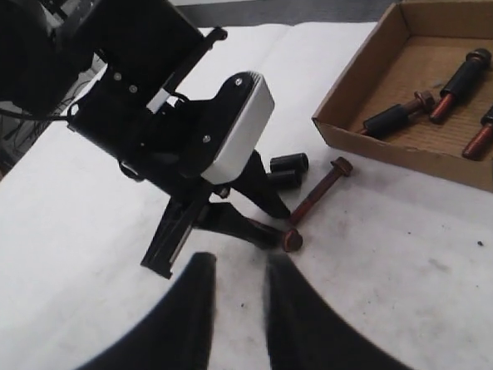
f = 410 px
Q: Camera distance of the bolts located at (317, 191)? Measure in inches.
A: ~14.0 in
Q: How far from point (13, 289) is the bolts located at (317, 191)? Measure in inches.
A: ~16.1 in
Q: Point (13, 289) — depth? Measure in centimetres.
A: ~51.6 cm
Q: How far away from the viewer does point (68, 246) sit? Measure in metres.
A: ~0.511 m
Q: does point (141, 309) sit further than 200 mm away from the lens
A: yes
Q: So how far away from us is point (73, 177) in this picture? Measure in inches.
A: ~23.8 in
